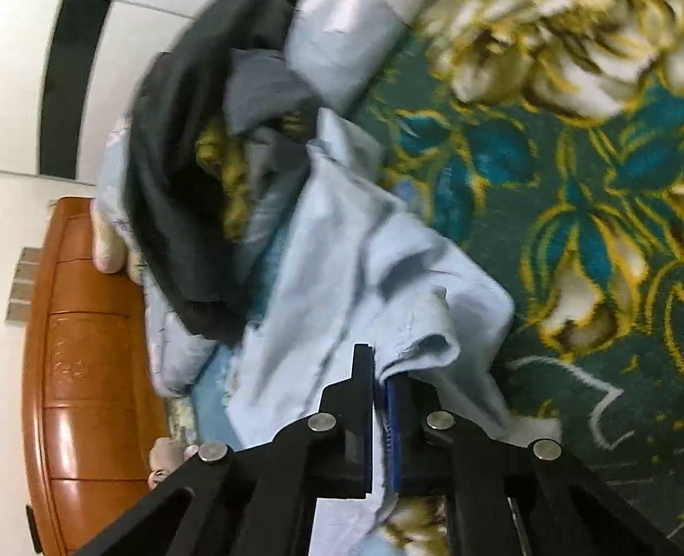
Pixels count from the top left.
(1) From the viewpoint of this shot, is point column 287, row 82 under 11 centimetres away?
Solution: Nope.
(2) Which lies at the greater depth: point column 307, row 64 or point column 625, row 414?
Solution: Point column 307, row 64.
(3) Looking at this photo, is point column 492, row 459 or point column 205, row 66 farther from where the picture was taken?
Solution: Point column 205, row 66.
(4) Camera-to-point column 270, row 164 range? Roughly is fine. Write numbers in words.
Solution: Twenty-eight centimetres.
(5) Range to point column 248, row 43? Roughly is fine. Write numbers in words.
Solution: Twenty-seven centimetres.
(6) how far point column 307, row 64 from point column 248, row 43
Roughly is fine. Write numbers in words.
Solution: Seven centimetres.
